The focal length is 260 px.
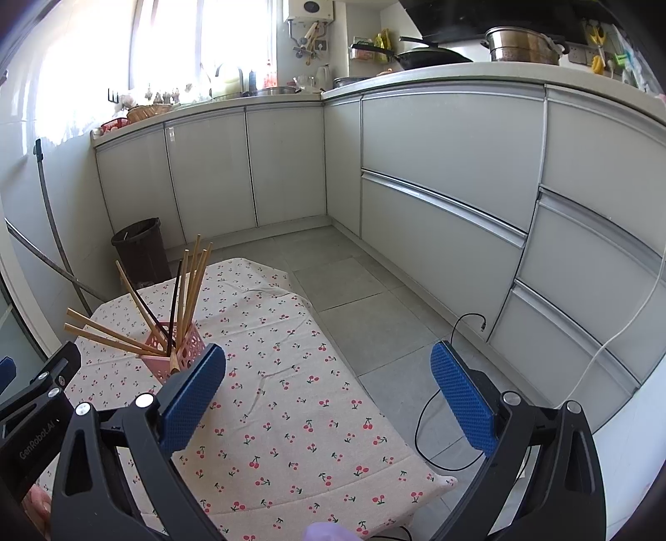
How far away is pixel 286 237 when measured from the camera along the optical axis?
4.625 ft

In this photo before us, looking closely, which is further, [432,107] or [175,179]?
[175,179]

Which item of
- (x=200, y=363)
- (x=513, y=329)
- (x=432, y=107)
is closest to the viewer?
(x=200, y=363)

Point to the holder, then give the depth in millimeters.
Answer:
[182,353], 276 millimeters

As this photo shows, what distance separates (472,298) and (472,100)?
1.700ft

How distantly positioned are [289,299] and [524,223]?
0.538 m

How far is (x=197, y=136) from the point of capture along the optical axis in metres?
0.966

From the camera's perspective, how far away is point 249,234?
134.7cm

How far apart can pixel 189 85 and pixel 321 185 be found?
47.62 inches

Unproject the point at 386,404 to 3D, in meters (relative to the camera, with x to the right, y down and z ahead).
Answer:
(0.143, 0.324, 0.573)

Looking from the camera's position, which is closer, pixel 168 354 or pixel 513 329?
pixel 168 354

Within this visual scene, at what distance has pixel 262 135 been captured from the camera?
1.098 m

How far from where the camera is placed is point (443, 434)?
477mm

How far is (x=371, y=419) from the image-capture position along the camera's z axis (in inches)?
11.65

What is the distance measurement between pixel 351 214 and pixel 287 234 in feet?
1.412

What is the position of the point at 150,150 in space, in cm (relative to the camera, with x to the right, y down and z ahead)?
(-84.4, -58.9, 89.4)

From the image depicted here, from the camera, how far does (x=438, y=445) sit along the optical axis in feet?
1.498

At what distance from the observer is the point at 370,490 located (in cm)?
21.1

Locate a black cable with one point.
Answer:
(416,435)
